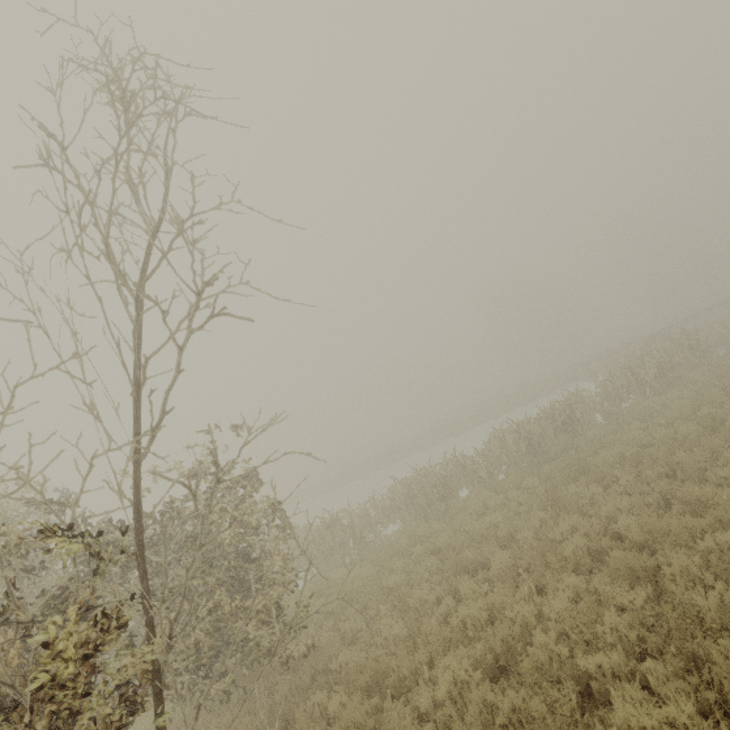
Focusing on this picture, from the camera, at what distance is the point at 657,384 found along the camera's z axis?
17604mm

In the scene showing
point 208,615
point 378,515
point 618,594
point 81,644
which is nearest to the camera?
point 81,644

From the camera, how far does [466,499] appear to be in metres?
15.4

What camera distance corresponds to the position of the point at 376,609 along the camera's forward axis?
9.89 metres

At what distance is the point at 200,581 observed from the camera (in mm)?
7212

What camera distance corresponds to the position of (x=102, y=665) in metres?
3.84

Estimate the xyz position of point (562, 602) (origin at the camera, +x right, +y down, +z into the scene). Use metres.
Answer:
(3.01, 3.61, 6.37)

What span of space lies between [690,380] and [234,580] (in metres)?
17.8

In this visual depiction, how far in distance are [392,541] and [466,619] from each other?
7.19 m

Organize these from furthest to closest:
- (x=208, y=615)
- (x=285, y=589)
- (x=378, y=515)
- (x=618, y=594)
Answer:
1. (x=378, y=515)
2. (x=285, y=589)
3. (x=208, y=615)
4. (x=618, y=594)

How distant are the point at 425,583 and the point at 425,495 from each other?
18.0 ft

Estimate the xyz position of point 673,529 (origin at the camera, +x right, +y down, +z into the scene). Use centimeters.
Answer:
(508, 271, 681)

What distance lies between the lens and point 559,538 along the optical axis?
8559 millimetres

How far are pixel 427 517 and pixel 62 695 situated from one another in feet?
43.5

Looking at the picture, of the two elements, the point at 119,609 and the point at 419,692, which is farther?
the point at 419,692

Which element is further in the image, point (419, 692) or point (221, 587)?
point (221, 587)

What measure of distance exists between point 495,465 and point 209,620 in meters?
13.4

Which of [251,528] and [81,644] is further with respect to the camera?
[251,528]

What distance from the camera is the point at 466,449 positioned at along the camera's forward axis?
32945 millimetres

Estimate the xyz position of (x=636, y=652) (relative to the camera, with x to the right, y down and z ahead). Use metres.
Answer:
(3.43, 3.61, 5.26)
